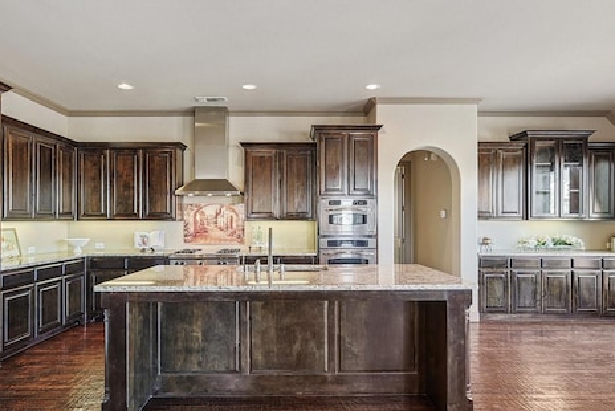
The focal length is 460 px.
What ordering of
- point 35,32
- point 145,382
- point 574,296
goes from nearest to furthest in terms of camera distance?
point 145,382 → point 35,32 → point 574,296

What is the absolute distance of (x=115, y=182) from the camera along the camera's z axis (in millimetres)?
6285

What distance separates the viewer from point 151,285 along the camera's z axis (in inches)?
117

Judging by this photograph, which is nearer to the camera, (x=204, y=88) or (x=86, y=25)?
(x=86, y=25)

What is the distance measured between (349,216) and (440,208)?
1.74 metres

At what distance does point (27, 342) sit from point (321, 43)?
4.14 meters

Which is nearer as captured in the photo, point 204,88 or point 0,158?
point 0,158

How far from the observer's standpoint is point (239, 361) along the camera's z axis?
342cm

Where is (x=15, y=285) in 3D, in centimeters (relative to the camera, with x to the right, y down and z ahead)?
(-283, 78, 439)

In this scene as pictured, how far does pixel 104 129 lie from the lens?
6.72 meters

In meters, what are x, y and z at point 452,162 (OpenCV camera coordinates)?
(1.92, -0.57, 6.20)

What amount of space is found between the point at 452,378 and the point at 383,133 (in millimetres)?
3690

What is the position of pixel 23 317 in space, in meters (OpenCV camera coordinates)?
(-2.84, 1.12, 4.51)

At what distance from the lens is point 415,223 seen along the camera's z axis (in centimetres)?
831

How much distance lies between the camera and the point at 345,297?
3.02 m

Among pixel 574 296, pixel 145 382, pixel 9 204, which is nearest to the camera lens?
pixel 145 382

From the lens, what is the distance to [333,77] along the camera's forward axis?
16.8 ft

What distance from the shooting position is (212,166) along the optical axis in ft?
21.2

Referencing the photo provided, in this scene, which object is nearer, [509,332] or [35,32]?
[35,32]

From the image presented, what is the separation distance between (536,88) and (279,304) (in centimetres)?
426

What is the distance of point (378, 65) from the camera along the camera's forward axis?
4766 mm

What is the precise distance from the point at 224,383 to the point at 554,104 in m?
5.69

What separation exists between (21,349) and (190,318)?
2.35 m
